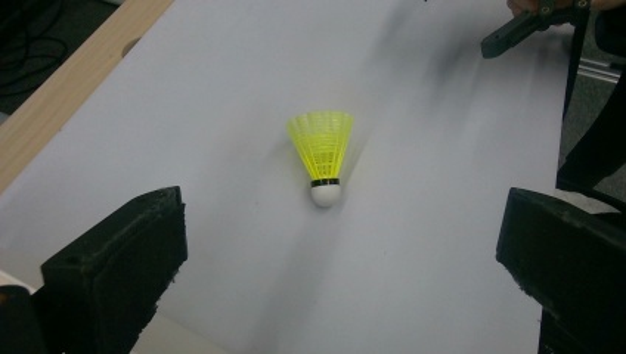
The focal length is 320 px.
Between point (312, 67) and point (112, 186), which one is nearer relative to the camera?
point (112, 186)

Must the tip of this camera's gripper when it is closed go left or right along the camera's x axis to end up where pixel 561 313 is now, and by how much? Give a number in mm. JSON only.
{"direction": "right", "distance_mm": 46}

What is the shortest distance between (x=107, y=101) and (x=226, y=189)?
7.87 inches

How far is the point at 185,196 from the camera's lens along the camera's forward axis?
1.054 feet

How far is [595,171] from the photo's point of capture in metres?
0.480

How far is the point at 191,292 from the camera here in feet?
0.917

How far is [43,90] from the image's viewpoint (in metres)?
0.419

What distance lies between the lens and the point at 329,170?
289 millimetres

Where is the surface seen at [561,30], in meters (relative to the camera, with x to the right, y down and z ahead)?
(0.304, -0.180, 0.388)

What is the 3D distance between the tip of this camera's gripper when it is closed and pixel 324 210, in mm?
194

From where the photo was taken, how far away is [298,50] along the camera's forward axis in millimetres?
399

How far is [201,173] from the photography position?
1.088 feet

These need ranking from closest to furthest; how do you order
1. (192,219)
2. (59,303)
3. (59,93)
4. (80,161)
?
1. (59,303)
2. (192,219)
3. (80,161)
4. (59,93)

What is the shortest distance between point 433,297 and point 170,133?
1.026 feet

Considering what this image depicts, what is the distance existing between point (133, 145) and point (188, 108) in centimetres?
7.2

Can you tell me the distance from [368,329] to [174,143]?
0.882 ft

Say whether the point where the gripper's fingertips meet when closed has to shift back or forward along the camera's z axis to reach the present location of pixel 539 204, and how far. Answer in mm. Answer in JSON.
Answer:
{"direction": "back", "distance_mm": 37}

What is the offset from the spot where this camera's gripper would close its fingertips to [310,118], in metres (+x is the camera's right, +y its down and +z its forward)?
(-0.012, -0.059, 0.168)

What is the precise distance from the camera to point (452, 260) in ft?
0.915

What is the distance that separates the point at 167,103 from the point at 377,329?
1.074 feet

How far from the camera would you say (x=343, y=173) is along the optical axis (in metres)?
0.321

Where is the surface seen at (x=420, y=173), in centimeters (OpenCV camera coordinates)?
(10.6, -0.4, 31.7)

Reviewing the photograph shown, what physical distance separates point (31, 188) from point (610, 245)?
0.449 m

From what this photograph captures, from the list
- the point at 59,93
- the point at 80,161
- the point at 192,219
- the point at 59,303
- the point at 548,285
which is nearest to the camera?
the point at 59,303

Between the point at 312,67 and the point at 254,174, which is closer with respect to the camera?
the point at 254,174

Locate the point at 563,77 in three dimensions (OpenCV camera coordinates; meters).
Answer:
(0.279, -0.112, 0.355)

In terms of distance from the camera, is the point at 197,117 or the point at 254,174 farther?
the point at 197,117
